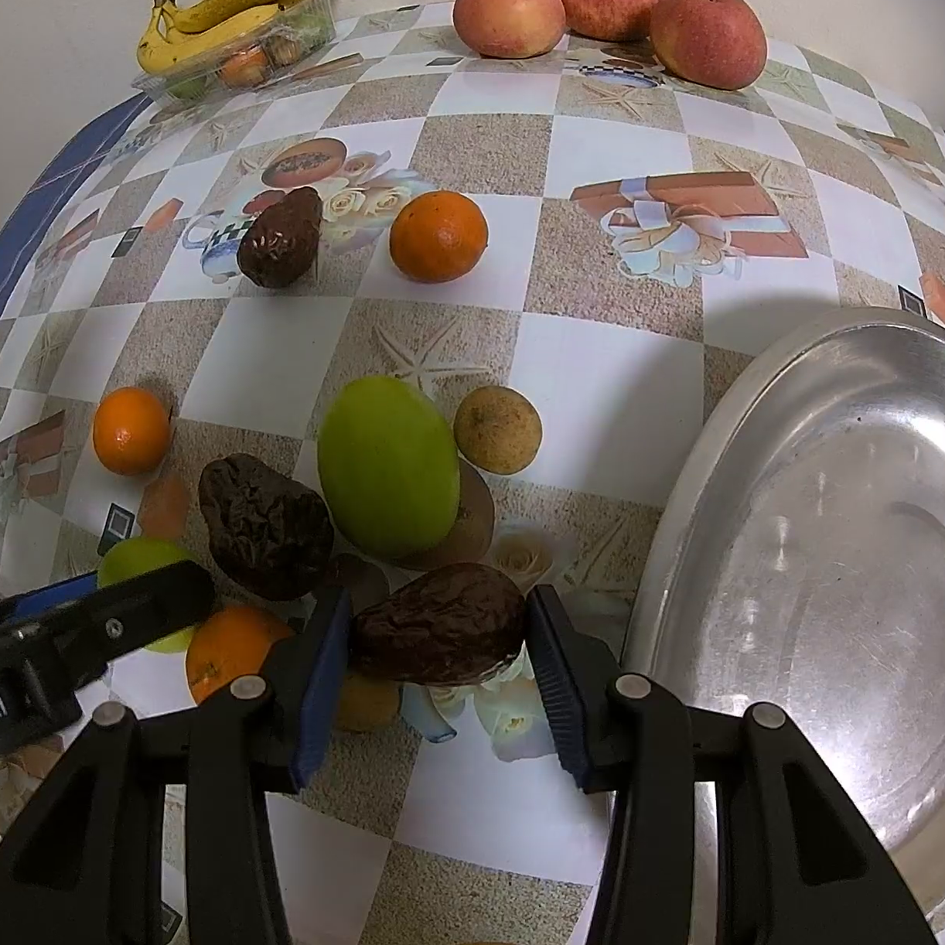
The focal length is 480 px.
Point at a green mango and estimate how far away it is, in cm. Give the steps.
Position in the image: (387, 452)
Edges: (362, 378), (414, 551)
Span in the image = sqrt((414 - 362)**2 + (551 - 378)**2) = 181 px
Real span ~ 4.8 cm
Distance = focal length * real span / span in the image = 480 * 4.8 / 181 = 12.7 cm
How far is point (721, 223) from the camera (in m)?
0.149
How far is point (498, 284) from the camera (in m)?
0.166
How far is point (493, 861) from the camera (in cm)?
11.1
